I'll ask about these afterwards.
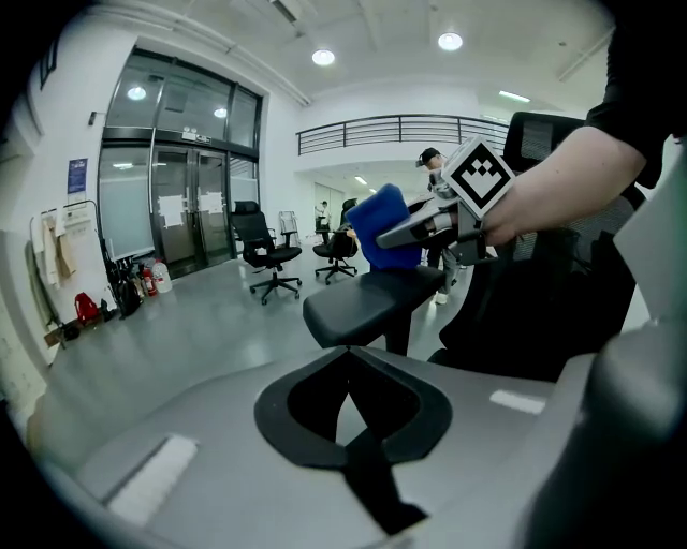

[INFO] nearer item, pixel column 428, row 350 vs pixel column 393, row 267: pixel column 393, row 267
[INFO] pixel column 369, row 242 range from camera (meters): 0.24
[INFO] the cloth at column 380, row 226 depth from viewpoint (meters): 0.23
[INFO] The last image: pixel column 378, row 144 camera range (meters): 3.50
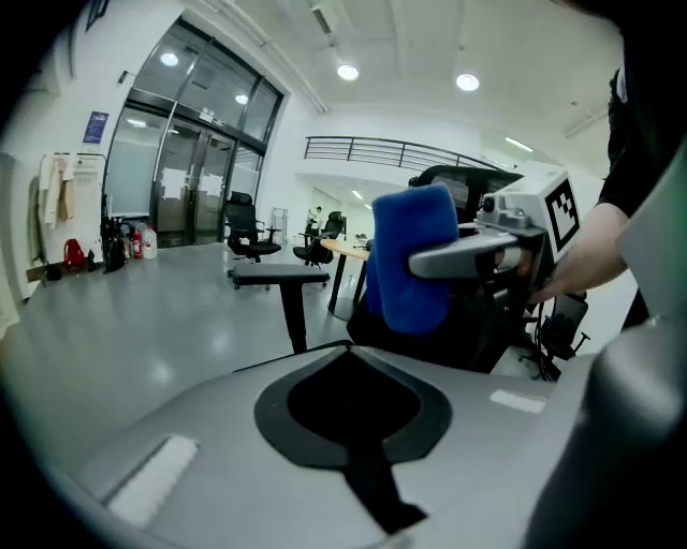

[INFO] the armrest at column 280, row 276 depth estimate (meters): 0.37
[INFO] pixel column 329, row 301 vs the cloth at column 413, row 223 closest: cloth at column 413, row 223
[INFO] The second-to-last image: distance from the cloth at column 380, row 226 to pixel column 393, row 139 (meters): 4.74
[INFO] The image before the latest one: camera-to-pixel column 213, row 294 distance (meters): 1.82
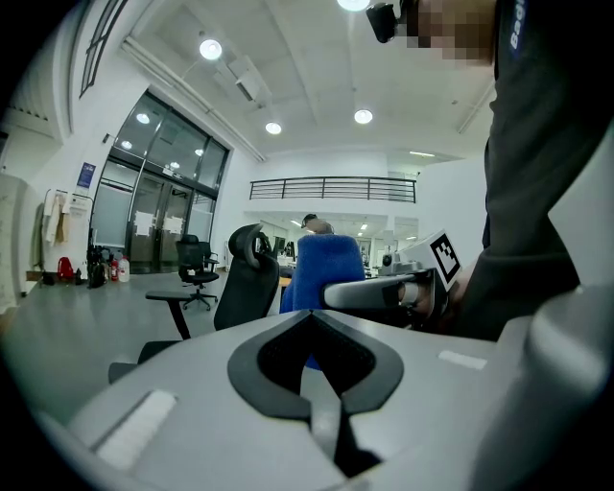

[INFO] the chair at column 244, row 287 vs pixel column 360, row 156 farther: pixel column 360, row 156
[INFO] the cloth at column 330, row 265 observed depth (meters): 0.15
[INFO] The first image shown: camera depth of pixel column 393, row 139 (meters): 3.42
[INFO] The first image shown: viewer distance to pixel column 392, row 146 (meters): 3.41
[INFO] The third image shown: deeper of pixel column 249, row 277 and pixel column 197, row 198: pixel column 197, row 198
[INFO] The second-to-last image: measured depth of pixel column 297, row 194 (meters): 5.14
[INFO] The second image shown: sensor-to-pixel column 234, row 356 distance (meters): 0.94
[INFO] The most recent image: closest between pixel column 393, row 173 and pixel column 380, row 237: pixel column 393, row 173
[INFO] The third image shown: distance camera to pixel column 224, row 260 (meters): 4.70
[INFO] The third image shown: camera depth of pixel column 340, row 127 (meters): 4.14
